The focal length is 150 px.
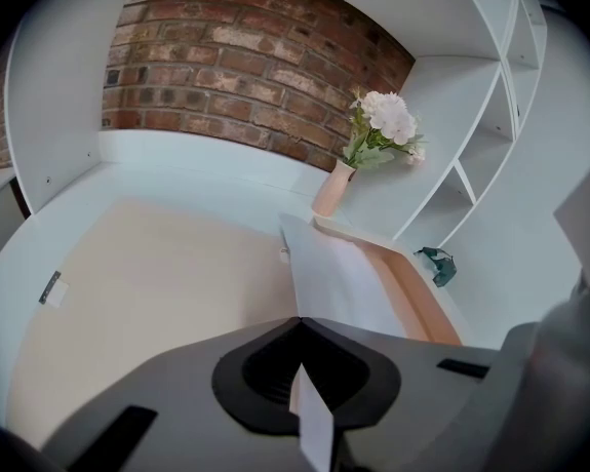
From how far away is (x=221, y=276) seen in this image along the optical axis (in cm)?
16.1

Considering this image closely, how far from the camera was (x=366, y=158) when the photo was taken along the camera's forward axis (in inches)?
10.09

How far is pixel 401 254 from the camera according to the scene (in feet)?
0.800

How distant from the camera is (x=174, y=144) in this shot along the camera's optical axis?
26.6 centimetres

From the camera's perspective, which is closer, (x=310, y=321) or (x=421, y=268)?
(x=310, y=321)

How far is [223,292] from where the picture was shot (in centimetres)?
14.8

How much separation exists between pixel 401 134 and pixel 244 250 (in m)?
0.293

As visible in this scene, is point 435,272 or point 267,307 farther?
point 435,272

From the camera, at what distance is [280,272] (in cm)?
19.5

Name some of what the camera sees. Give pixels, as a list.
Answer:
- sheet (313, 431)
- folder (149, 286)

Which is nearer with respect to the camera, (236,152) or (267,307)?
(267,307)

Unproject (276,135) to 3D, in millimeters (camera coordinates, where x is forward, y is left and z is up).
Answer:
(385, 52, 275)

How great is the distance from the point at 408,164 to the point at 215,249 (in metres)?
0.380

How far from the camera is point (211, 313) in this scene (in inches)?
5.01

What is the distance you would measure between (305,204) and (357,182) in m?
0.165

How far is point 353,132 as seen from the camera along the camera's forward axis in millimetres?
260

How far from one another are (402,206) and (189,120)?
1.771ft

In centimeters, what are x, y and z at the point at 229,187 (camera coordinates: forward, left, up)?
(31.7, 14.3, 10.7)
